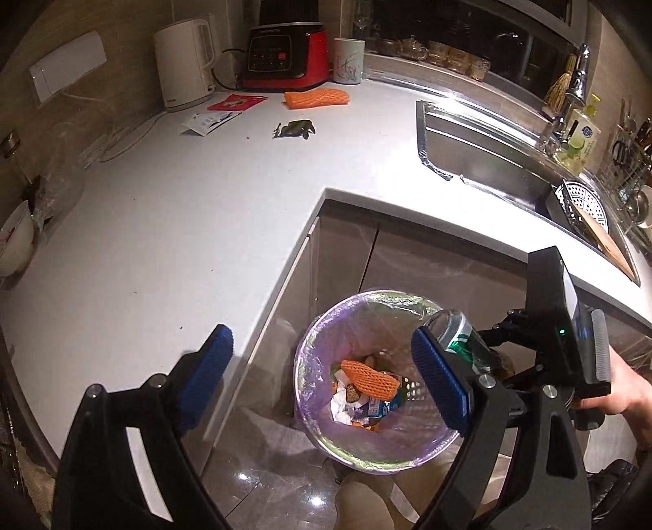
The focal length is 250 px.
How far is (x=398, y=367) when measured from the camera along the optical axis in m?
0.477

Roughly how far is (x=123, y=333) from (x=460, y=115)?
80.4 centimetres

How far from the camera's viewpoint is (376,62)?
1.821ft

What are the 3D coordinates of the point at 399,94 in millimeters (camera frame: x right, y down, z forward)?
(209, -457, 536)

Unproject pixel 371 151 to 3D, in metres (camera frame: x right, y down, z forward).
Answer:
(0.072, -0.165, 0.332)

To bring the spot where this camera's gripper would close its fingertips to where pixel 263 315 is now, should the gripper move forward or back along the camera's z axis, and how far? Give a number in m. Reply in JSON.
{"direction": "forward", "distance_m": 0.064}

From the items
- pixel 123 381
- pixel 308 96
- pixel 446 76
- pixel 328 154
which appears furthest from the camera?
pixel 446 76

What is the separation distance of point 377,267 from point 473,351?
0.220 meters

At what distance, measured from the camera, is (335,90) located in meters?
0.443

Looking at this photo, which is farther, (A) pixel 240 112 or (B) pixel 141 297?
(A) pixel 240 112

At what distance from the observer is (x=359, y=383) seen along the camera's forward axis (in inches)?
19.33

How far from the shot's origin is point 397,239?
0.319 m

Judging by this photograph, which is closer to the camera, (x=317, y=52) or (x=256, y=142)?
(x=256, y=142)

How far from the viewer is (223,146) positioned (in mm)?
341

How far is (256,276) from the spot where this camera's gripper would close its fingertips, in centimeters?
9.9

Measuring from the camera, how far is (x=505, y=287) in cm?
30.8

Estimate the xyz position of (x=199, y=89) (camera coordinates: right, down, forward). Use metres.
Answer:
(-0.312, -0.449, 0.465)

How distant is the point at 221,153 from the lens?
327 millimetres

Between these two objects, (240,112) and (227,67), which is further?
(227,67)

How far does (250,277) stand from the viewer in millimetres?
208

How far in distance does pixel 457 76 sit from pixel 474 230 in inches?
24.74

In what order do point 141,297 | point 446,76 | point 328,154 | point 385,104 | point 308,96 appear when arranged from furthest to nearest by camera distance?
1. point 446,76
2. point 385,104
3. point 308,96
4. point 328,154
5. point 141,297

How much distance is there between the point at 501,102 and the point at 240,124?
74.3 centimetres

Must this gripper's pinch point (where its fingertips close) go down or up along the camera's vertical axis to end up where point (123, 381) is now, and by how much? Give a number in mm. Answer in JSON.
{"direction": "down", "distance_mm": 63}

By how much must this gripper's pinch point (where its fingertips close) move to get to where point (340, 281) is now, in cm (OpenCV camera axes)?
(3.3, -0.5, 31.3)

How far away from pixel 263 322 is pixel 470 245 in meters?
0.261

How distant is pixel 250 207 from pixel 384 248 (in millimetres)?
188
